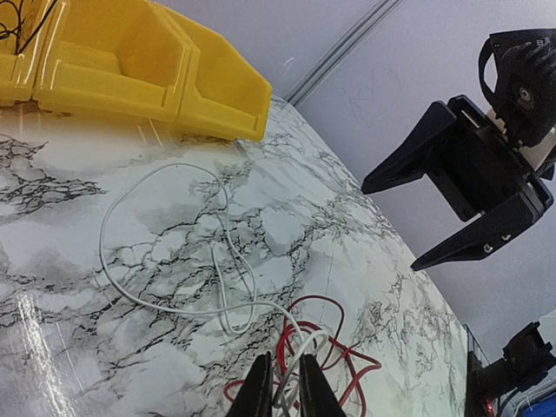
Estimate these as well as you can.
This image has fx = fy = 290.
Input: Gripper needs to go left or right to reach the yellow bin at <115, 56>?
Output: From what I can see, left.
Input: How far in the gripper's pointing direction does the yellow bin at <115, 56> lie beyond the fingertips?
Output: 0.262 m along the approach axis.
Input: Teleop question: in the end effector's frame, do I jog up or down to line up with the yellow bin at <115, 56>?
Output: Move the gripper up.
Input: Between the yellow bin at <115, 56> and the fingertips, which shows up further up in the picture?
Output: In the picture, the yellow bin at <115, 56> appears further up.
